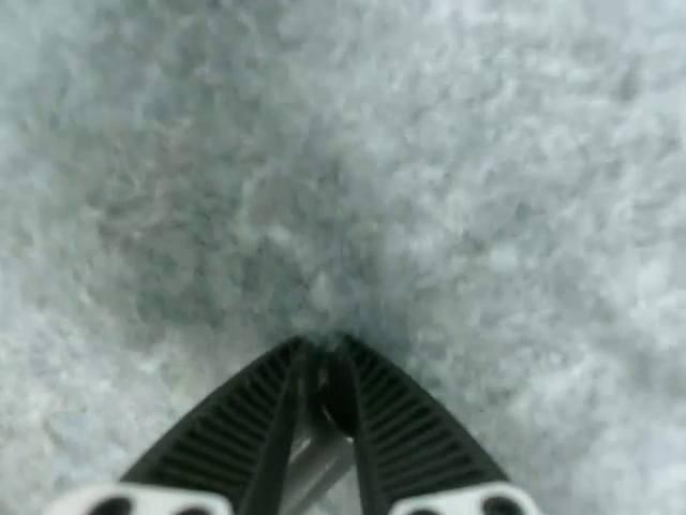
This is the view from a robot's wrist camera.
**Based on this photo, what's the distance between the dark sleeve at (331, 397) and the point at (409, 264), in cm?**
3.8 cm

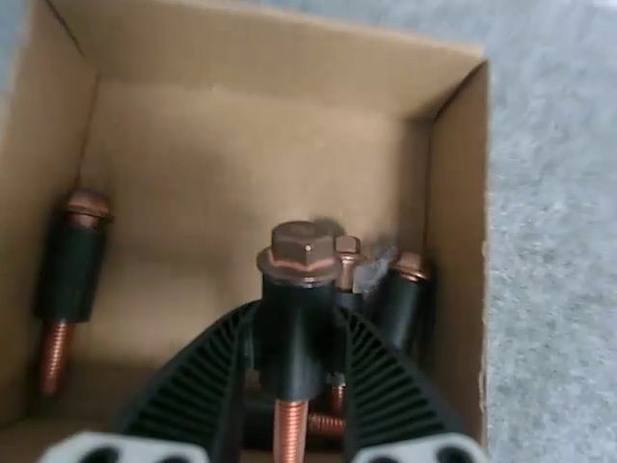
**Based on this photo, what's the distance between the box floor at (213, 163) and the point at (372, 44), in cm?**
8.6 cm

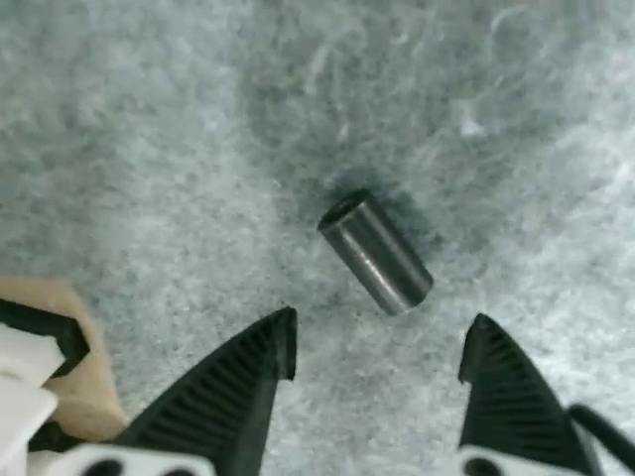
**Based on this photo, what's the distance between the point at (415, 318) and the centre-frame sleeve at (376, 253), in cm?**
3.0 cm

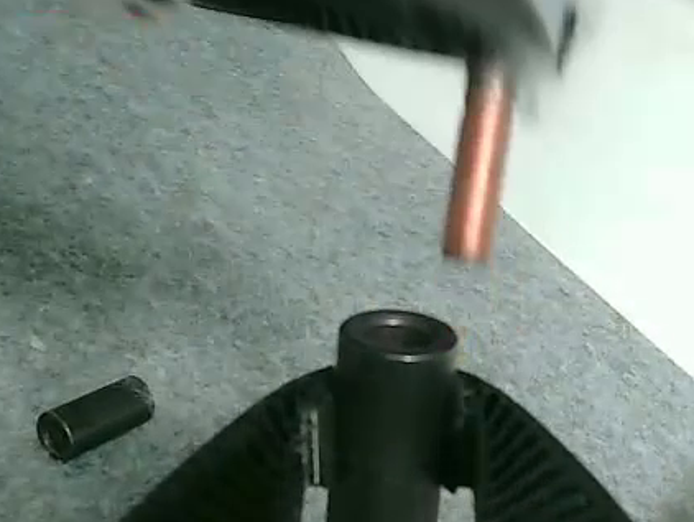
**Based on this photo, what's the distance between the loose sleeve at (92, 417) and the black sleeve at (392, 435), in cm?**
17.3 cm

